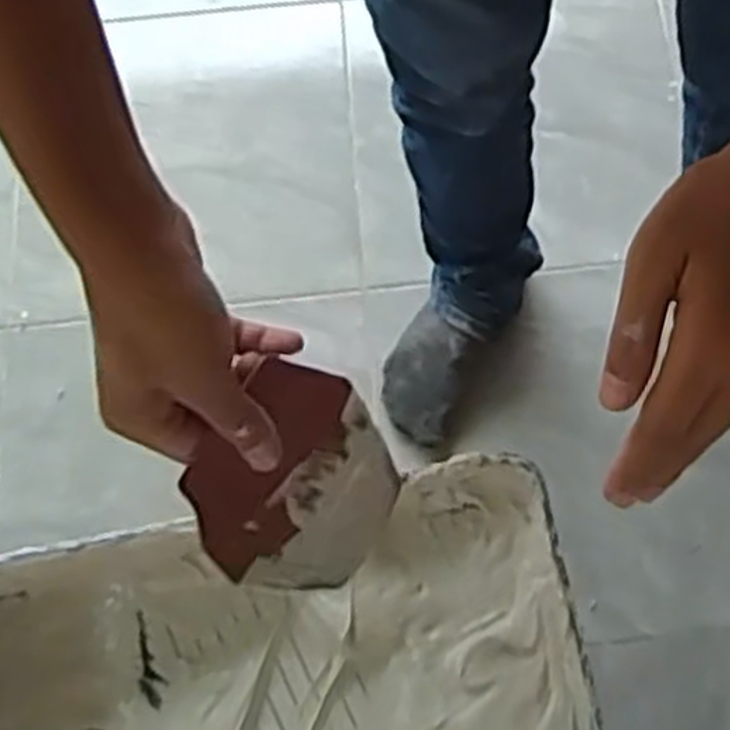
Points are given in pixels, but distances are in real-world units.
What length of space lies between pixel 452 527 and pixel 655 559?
0.508 m

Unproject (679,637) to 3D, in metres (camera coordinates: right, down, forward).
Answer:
(0.307, 0.264, 1.012)

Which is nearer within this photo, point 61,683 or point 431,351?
point 61,683

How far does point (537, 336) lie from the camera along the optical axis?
110.2 centimetres

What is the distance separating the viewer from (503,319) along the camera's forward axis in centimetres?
106.6

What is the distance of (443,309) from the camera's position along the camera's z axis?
3.525ft

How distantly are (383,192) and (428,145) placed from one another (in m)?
0.296

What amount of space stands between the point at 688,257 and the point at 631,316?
3.1 centimetres

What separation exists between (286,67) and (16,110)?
3.000 ft

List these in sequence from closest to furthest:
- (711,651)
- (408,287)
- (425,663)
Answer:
(425,663), (711,651), (408,287)

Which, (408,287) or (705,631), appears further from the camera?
(408,287)

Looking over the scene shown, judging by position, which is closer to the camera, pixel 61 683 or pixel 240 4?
pixel 61 683

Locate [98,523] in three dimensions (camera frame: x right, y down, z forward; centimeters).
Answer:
(-26.0, 15.3, 106.2)

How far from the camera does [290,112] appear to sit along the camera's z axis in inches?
49.38

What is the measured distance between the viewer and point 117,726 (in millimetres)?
602

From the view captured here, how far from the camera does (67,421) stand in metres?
1.125

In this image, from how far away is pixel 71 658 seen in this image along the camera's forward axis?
0.615m

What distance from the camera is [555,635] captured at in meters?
0.562

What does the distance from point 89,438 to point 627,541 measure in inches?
21.99

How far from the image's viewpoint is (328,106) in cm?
125.4

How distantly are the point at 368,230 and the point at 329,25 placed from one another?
29.5 centimetres

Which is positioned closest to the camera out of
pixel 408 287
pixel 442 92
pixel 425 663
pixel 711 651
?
pixel 425 663

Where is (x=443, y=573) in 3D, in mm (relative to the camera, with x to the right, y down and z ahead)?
(45, 116, 589)
